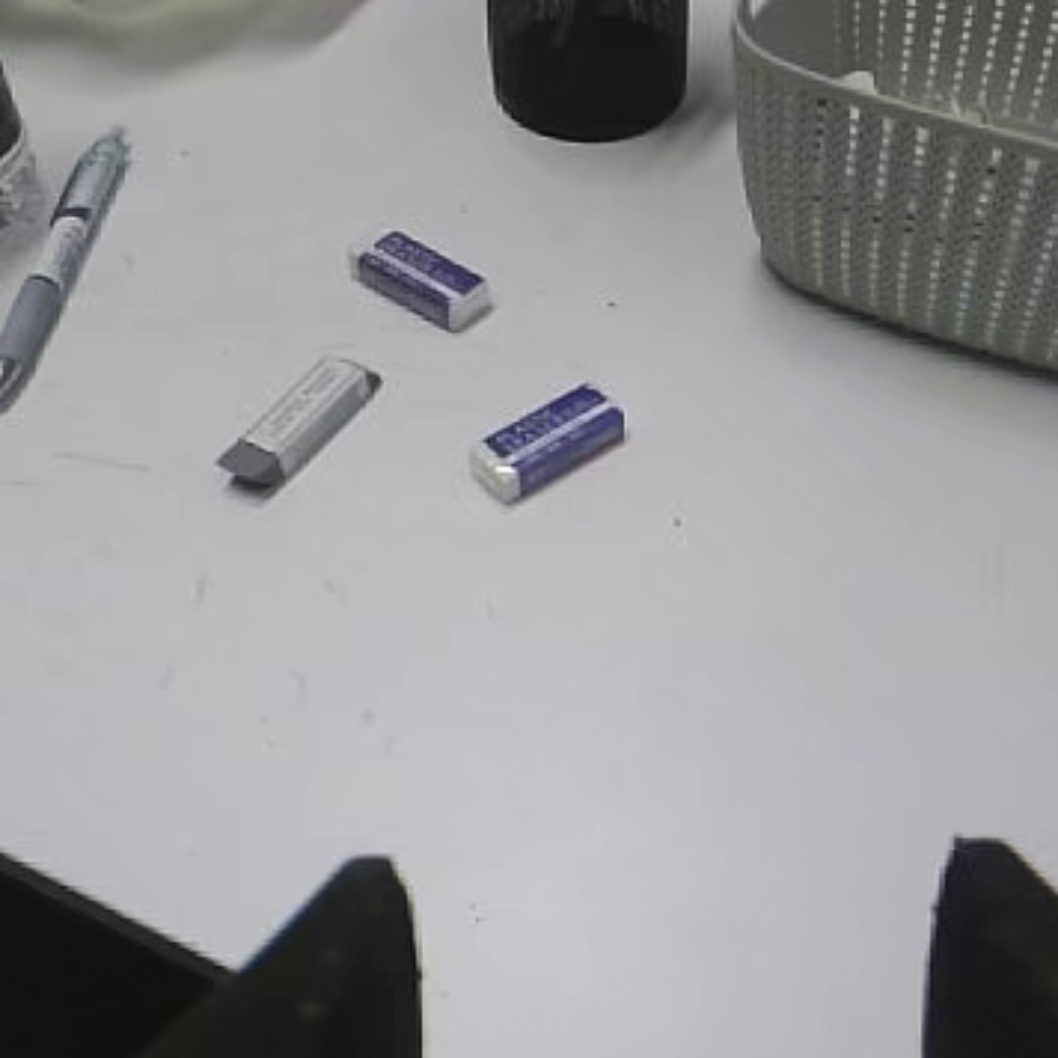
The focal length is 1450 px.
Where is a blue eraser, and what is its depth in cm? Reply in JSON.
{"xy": [396, 265], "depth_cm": 49.7}
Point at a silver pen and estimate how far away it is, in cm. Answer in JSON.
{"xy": [99, 176], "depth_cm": 53.4}
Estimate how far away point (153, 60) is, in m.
0.585
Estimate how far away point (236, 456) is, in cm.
44.6
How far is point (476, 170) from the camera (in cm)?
54.8
